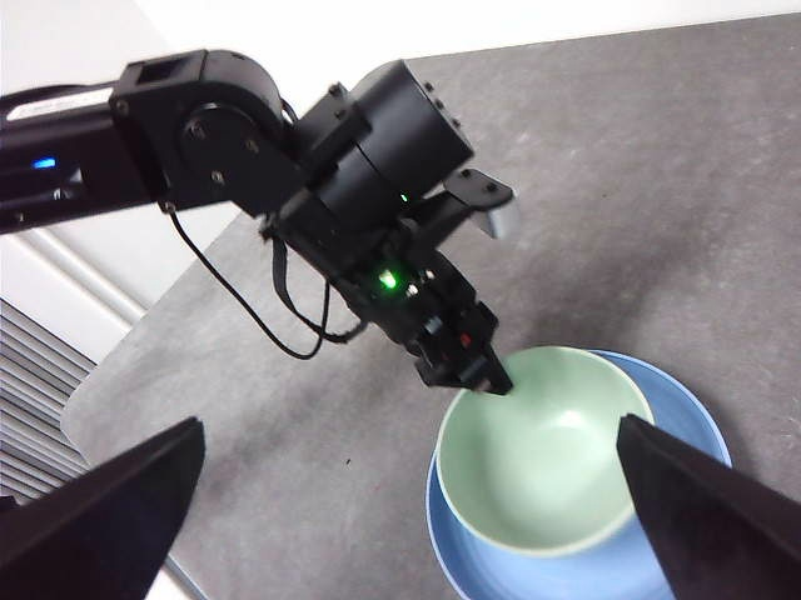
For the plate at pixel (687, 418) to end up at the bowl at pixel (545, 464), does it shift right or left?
Left.
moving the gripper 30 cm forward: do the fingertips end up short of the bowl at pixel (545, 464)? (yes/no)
No.
